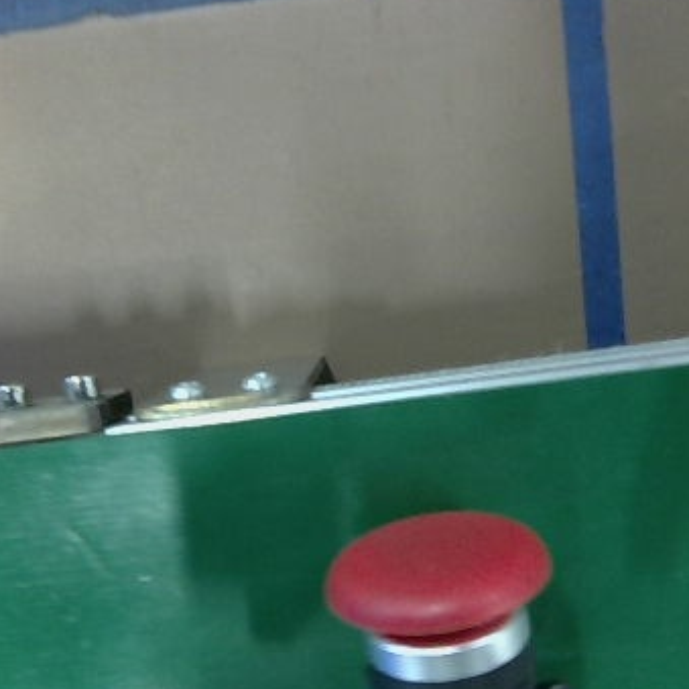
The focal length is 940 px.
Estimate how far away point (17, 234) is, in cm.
24.9
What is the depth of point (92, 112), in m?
0.243
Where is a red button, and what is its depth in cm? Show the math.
Location: (448, 574)
Endpoints: (328, 602), (547, 551)
Apparent size = sqrt((547 - 328)^2 + (602 - 551)^2) = 225 px
Actual size: about 4.2 cm
Distance = focal length * actual size / apparent size = 940 * 4.2 / 225 = 17.5 cm
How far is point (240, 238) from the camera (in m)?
0.246
